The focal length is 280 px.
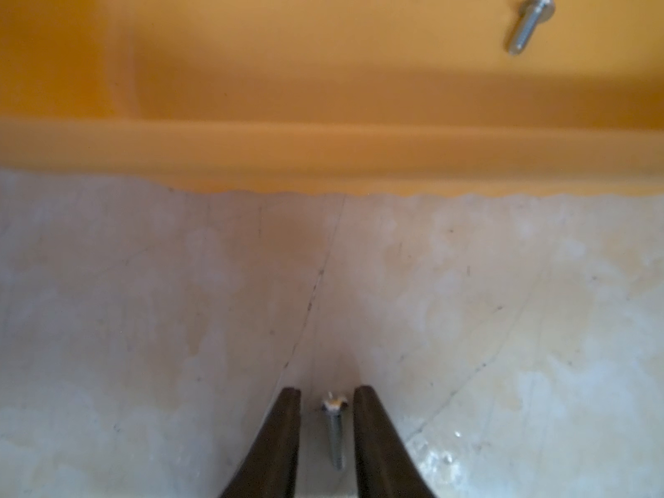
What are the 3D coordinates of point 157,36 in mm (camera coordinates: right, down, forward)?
(-62, -71, 97)

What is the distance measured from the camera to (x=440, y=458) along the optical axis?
0.102 meters

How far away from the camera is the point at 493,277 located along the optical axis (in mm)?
106

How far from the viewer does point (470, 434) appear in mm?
103

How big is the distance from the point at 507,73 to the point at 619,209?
0.215 feet

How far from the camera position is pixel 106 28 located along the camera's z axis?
0.092 meters

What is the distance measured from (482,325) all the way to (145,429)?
12.5 cm

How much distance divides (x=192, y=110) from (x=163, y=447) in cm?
11.1

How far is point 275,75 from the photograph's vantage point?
0.100 m

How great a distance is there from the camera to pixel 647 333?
10.9cm

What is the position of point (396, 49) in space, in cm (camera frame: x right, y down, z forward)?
(2.4, -6.9, 10.3)

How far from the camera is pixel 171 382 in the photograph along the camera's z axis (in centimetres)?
9.7

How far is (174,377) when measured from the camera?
97mm

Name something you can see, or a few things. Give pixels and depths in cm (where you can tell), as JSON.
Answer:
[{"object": "desktop", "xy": [95, 323], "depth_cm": 9.6}, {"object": "storage box", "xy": [310, 150]}]

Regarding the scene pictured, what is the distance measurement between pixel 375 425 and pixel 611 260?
109 millimetres
